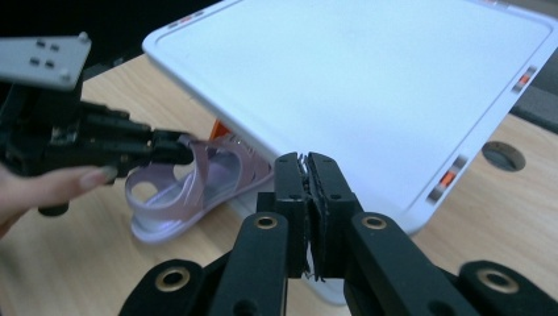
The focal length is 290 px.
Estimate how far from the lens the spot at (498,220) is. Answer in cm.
Roughly 30.8 centimetres.
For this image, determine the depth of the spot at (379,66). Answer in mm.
Looks like 203 millimetres.
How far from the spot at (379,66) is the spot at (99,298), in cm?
Somewhere around 32.2 centimetres.
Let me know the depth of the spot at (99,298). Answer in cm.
It's about 27.1 centimetres away.
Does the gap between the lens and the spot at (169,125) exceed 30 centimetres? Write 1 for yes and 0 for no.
1
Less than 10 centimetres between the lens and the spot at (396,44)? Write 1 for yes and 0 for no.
0
